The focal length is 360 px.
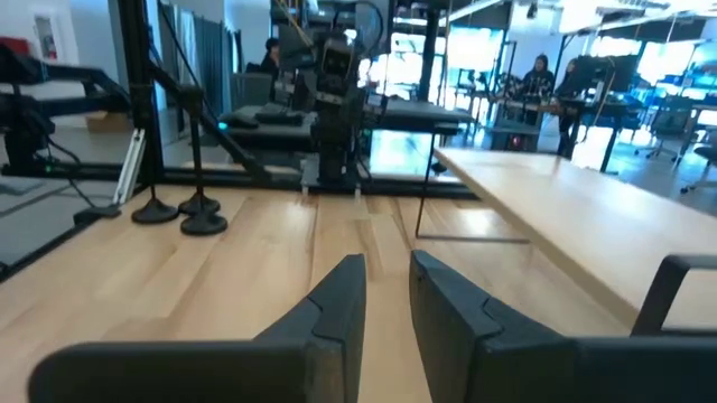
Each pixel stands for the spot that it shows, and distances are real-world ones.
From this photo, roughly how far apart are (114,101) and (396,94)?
3.301ft

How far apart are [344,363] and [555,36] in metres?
5.30

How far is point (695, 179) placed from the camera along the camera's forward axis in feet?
14.55

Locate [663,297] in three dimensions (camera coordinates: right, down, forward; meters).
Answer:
(0.134, 0.041, 0.157)

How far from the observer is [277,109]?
1.21 metres

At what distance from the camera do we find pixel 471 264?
0.51 m

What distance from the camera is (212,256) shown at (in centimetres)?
48.0

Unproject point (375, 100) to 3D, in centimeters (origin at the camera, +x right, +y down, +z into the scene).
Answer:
(3.2, -16.4, 58.3)

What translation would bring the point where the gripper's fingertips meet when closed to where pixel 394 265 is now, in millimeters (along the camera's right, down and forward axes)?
(42, 67, 385)

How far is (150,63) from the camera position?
643 mm

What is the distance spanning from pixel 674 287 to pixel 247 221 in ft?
1.79

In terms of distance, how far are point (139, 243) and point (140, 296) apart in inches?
5.25

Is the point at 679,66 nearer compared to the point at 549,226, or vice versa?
the point at 549,226

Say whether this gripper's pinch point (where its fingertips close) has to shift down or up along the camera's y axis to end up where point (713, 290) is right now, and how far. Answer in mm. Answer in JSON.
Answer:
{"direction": "down", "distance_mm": 26}

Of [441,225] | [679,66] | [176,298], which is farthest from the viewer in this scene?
[679,66]

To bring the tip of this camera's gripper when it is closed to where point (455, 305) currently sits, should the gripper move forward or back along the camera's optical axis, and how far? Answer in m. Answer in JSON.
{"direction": "back", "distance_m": 0.036}

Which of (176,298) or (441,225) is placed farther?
(441,225)

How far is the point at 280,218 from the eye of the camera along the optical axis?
0.61m

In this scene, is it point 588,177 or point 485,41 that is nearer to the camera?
point 588,177

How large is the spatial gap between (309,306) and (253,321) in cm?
32.8

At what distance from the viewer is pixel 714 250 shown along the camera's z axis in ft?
0.83

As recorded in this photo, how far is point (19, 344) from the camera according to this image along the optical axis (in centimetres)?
31.5

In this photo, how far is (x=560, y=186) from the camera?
38.1 centimetres

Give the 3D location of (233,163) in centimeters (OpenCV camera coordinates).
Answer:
(-28.1, -9.0, 83.8)

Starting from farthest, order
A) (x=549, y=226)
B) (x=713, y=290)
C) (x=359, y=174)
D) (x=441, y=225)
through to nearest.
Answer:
1. (x=359, y=174)
2. (x=441, y=225)
3. (x=549, y=226)
4. (x=713, y=290)

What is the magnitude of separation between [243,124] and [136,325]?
0.76 m

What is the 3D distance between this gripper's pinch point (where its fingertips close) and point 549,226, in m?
0.21
